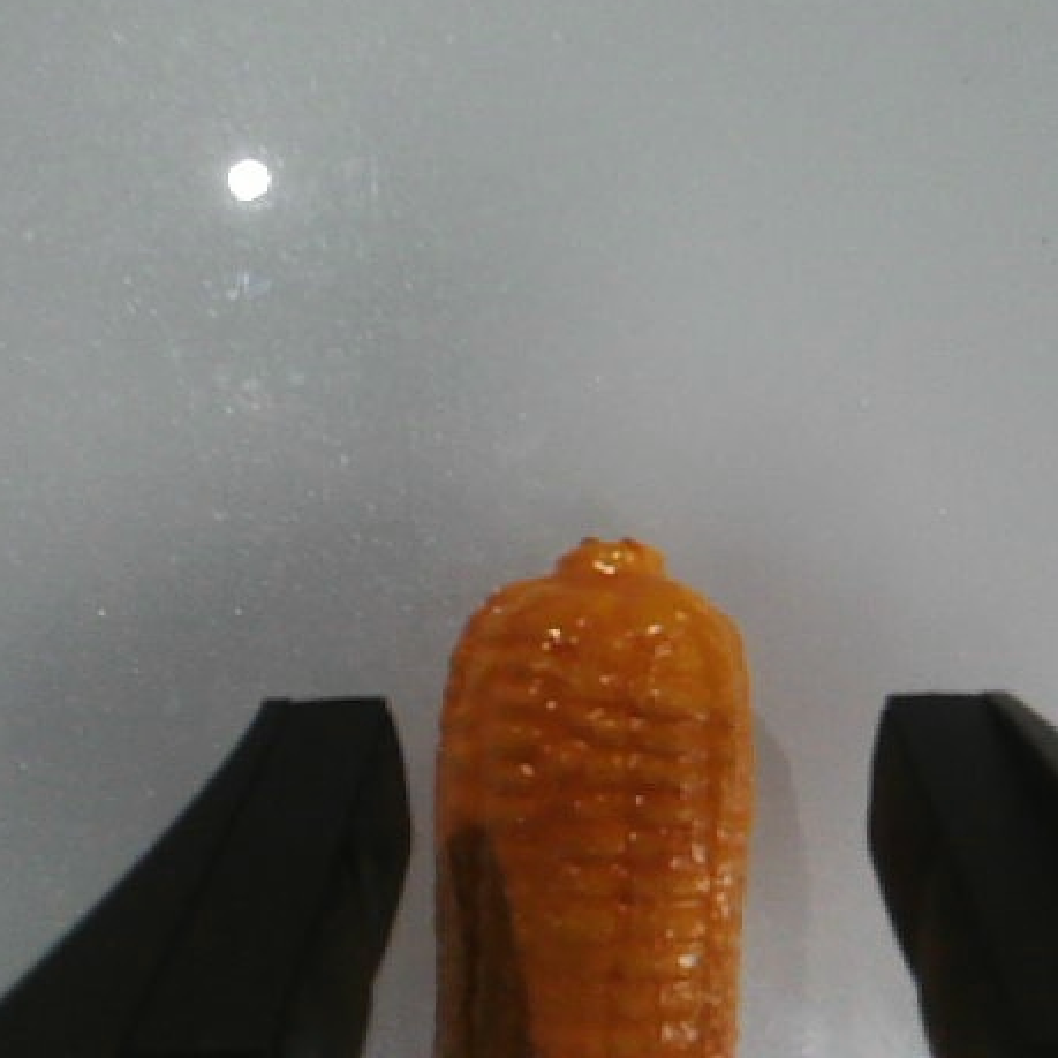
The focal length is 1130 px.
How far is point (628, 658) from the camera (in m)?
0.137
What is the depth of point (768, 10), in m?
0.221
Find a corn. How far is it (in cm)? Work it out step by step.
Position in the image: (595, 741)
Edge pixels: (436, 798), (750, 798)
Span in the image = 750 - 436 = 314 px
True span ≈ 3.9 cm
Depth = focal length × true span / span in the image = 1130 × 3.9 / 314 = 14.0 cm
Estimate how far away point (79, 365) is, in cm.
19.7
